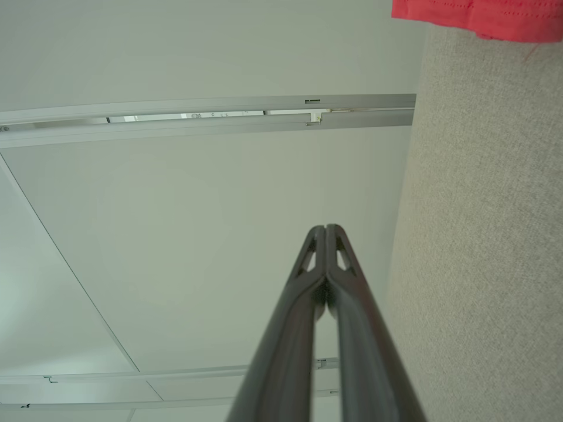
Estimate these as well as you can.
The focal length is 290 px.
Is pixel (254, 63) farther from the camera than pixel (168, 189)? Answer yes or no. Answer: no
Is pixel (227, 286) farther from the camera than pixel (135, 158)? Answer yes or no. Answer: yes
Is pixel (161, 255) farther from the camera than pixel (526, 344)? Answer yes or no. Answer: yes
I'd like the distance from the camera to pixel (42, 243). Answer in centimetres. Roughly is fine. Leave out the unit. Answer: 86
